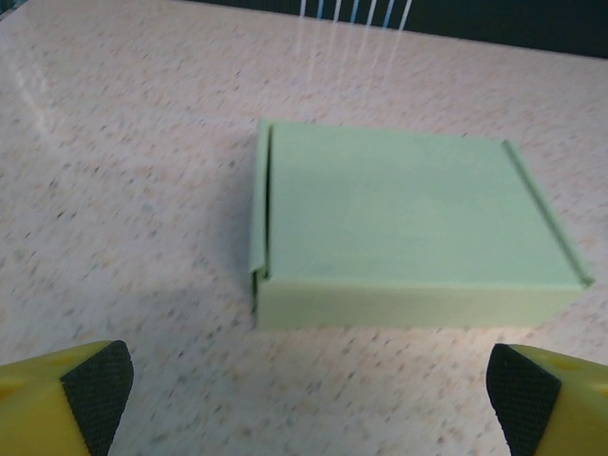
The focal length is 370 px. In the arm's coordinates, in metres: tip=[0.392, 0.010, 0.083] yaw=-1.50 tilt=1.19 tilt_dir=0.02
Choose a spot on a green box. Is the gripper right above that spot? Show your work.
Green box: at (383, 227)
Spot straight below the gripper: (284, 429)
Offset right in the image ≈ 0.037 m
Offset up in the image ≈ 0.076 m
Image right, in the arm's axes = (cos(yaw), sin(yaw)) = (cos(-1.50), sin(-1.50)) = (0.071, -0.997)
Image up, in the arm's axes = (-sin(yaw), cos(yaw)) = (0.997, 0.071)
Move = offset right × image right + offset up × image up = 0.037 × (0.071, -0.997) + 0.076 × (0.997, 0.071) = (0.078, -0.031) m
Target = tip + move = (0.392, 0.010) + (0.078, -0.031) = (0.470, -0.021) m
Distance to move = √(0.078² + (-0.031)²) = 0.084 m
Lined up (within 0.02 m)? 0.084 ≥ 0.02, so no
